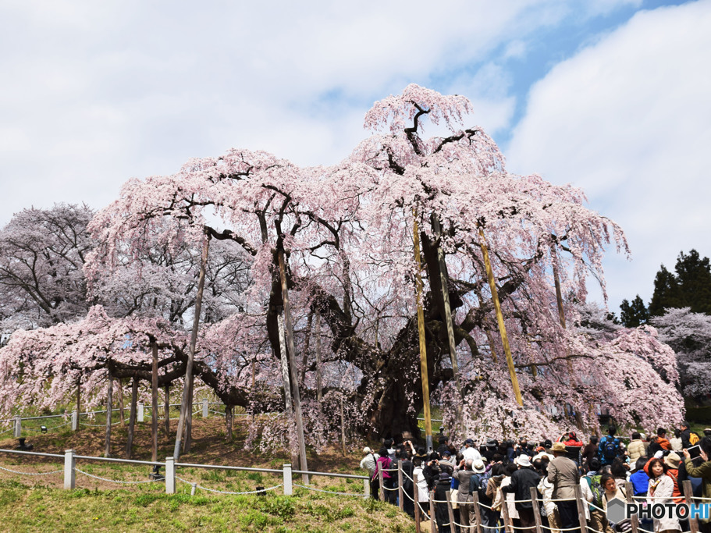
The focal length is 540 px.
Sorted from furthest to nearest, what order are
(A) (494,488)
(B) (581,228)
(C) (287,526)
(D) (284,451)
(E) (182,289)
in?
(E) (182,289), (D) (284,451), (B) (581,228), (C) (287,526), (A) (494,488)

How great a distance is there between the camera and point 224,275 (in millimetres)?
35752

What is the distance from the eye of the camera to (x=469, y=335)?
1781 cm

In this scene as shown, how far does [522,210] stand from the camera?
16083 mm

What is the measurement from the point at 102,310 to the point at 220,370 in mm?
4945

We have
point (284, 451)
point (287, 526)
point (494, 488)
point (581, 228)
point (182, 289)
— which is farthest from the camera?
point (182, 289)

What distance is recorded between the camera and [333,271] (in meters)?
20.5

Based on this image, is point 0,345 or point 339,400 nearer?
point 339,400

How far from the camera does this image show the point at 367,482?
12.2 metres

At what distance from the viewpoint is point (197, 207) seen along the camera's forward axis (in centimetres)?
1852

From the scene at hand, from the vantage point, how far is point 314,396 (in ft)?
63.8

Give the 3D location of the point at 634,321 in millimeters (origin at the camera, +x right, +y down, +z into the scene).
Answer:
(23350, 4645, 46224)

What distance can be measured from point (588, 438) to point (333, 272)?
10.1 meters

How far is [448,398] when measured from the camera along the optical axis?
17.2m

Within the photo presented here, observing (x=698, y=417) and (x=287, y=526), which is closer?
(x=287, y=526)

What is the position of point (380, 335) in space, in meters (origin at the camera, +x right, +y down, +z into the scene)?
(1.01, 2.80, 22.23)

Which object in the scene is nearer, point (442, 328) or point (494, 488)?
point (494, 488)

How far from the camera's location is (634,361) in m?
16.0

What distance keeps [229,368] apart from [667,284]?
1546 inches

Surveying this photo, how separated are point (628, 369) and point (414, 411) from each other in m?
7.10

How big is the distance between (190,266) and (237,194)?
18.7 meters

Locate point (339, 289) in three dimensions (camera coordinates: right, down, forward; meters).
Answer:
(-0.61, 0.88, 21.23)

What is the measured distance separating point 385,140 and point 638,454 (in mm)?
13481
